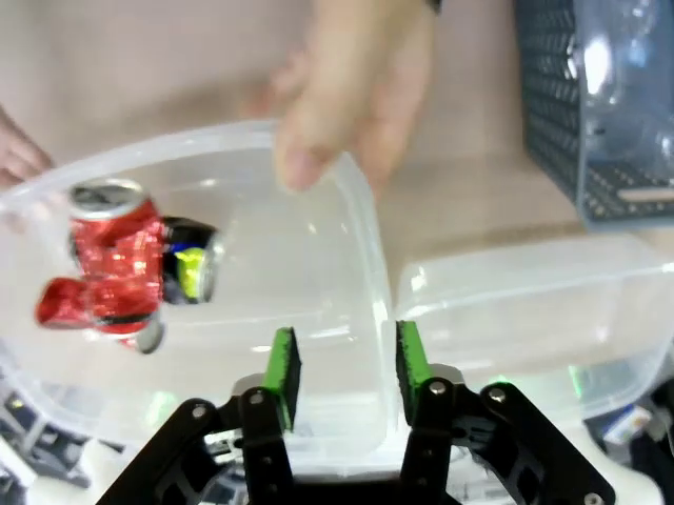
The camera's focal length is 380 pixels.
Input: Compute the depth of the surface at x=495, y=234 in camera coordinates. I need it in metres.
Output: Around 0.368m.
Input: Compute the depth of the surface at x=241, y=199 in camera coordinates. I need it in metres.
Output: Around 0.332m.
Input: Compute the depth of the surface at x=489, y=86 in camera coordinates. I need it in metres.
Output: Around 0.295m.
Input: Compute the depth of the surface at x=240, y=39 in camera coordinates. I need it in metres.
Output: Around 0.286m.
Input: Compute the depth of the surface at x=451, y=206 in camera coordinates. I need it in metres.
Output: Around 0.357m.
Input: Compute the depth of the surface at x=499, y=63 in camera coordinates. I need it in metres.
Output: Around 0.283m.
